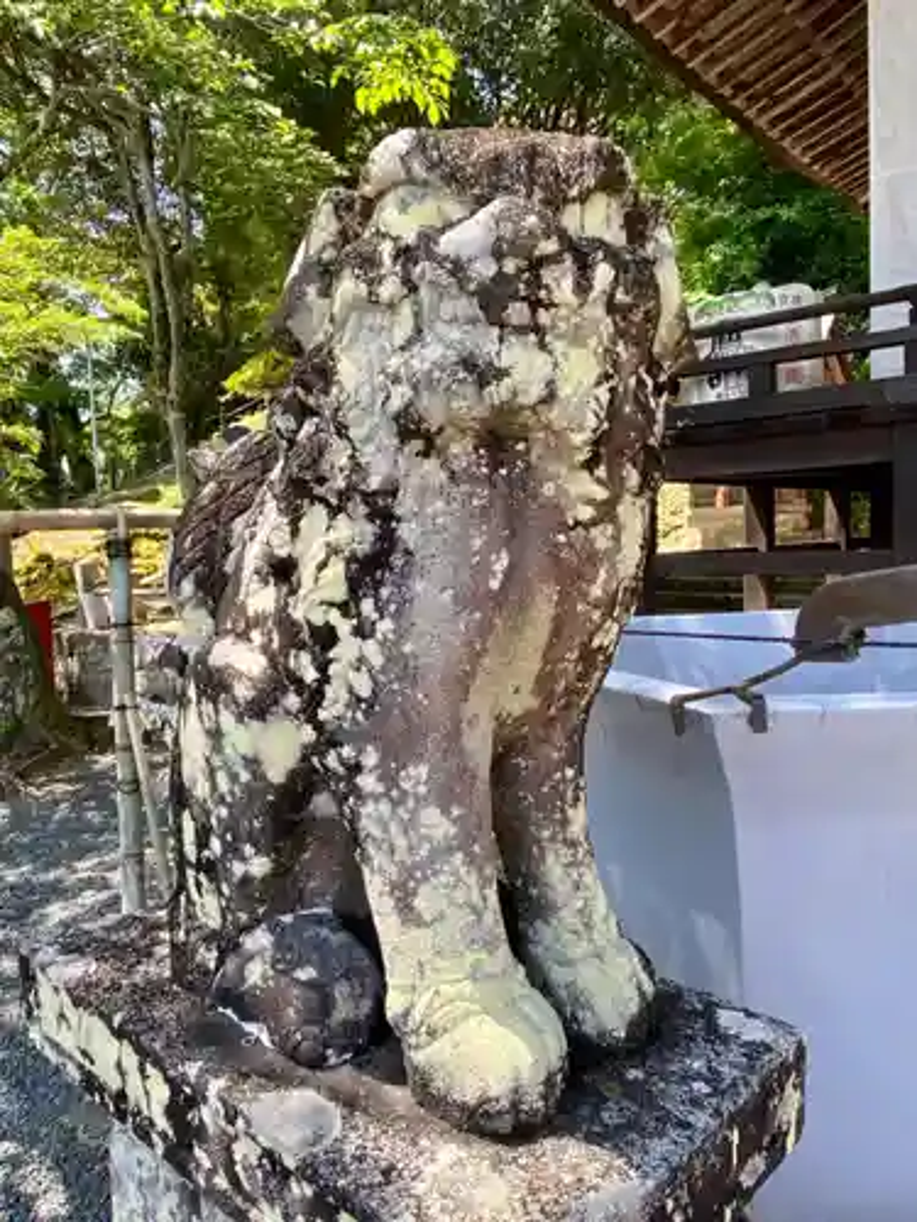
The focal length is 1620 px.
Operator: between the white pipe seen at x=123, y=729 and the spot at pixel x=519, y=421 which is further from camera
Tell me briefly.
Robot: Probably the white pipe seen at x=123, y=729.
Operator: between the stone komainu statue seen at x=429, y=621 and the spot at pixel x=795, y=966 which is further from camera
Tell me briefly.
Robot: Probably the spot at pixel x=795, y=966.
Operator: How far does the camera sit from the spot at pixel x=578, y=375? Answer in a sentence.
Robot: I'd estimate 1.37 meters.
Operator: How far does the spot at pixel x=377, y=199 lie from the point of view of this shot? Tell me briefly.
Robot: About 1.39 meters from the camera.
